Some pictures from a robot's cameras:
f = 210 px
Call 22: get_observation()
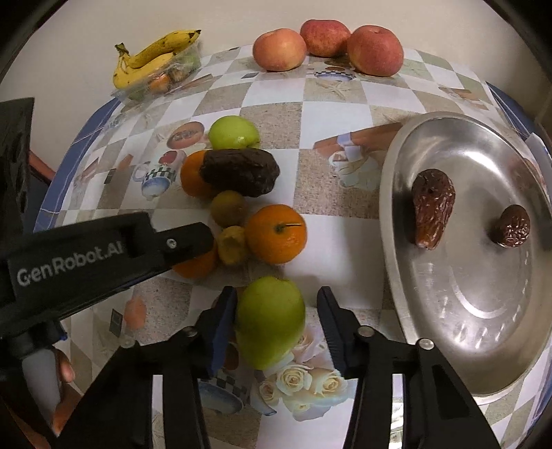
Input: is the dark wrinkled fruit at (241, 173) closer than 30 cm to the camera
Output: Yes
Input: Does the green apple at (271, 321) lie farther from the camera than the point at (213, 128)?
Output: No
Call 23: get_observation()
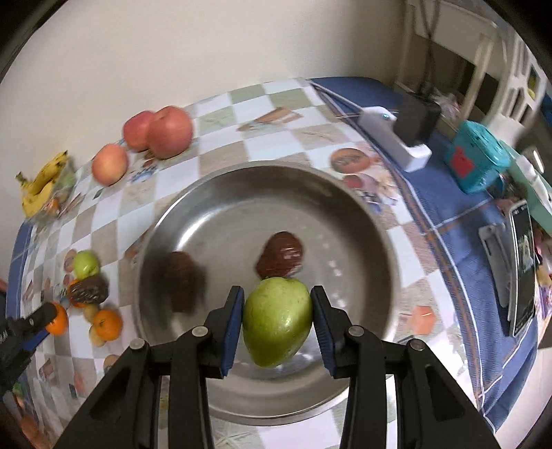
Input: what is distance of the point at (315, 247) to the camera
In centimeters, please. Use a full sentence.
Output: The camera is separated from the point at (315, 247) by 19.6 cm.
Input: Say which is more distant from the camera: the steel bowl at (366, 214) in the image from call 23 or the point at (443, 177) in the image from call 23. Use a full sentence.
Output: Between the steel bowl at (366, 214) in the image from call 23 and the point at (443, 177) in the image from call 23, the one lying at greater depth is the point at (443, 177) in the image from call 23.
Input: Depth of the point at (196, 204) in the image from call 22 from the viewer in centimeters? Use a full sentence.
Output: Judging by eye, the point at (196, 204) in the image from call 22 is 16.9 cm from the camera.
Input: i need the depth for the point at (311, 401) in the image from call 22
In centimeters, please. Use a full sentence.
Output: Judging by eye, the point at (311, 401) in the image from call 22 is 10.3 cm from the camera.
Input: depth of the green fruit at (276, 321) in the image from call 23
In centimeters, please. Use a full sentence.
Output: Measured from the camera, the green fruit at (276, 321) in the image from call 23 is 9.5 cm away.
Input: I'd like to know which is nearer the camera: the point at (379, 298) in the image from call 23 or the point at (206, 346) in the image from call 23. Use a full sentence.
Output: Looking at the point at (379, 298) in the image from call 23 and the point at (206, 346) in the image from call 23, the camera sits closer to the point at (206, 346) in the image from call 23.
